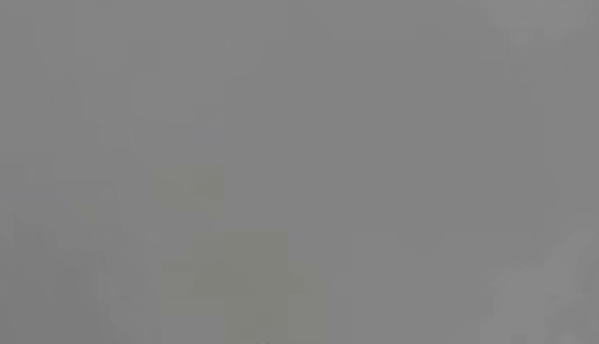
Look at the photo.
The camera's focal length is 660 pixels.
distance from camera to the spot at pixel (343, 297) (cm)? -> around 56.6 cm
What is the distance between the camera and the spot at pixel (594, 128) (cm)? -> around 59.3 cm
what depth is the spot at pixel (199, 142) at
Measure in cm. -> around 55.8 cm
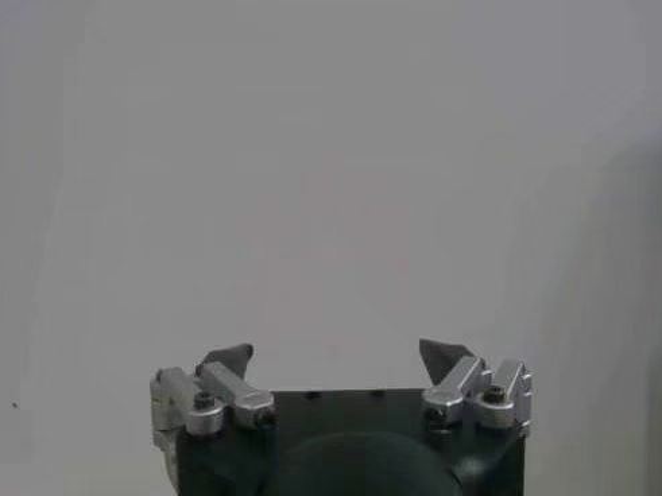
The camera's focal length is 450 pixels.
distance from camera to the spot at pixel (294, 111) (cm)? -> around 48.6 cm
What is the distance between the camera and the spot at pixel (80, 318) (cm)? -> around 45.7 cm
what depth is the spot at pixel (376, 316) at
Measure in cm. -> around 48.4 cm
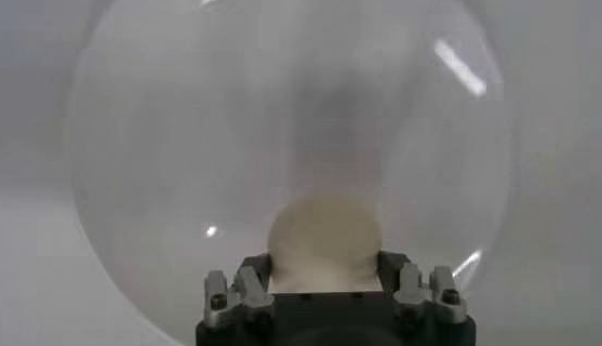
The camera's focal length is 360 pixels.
distance from camera to the spot at pixel (52, 61) (cm)? -> around 28.7 cm
What is the distance between the camera and the spot at pixel (255, 2) (cm)? -> around 28.1 cm
what depth is the spot at pixel (215, 14) at
Measure in cm. -> around 27.9 cm
